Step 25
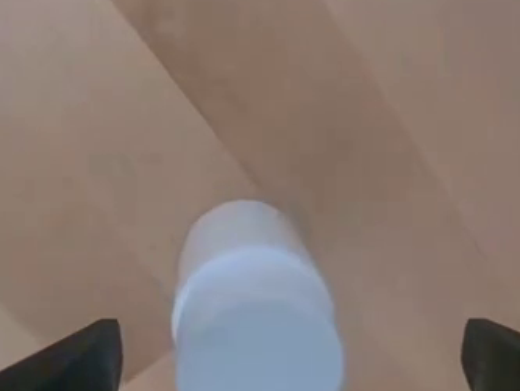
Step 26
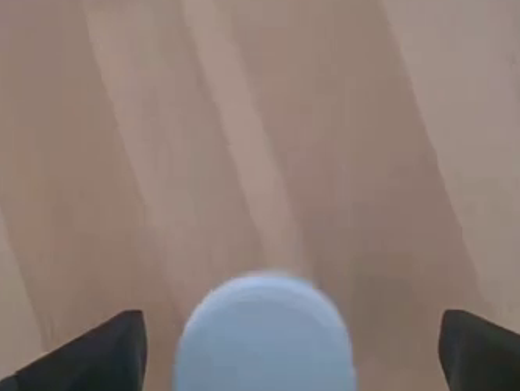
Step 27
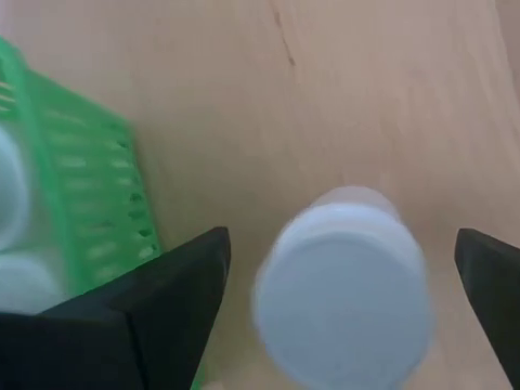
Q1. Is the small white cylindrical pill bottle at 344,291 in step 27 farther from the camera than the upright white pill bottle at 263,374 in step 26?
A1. no

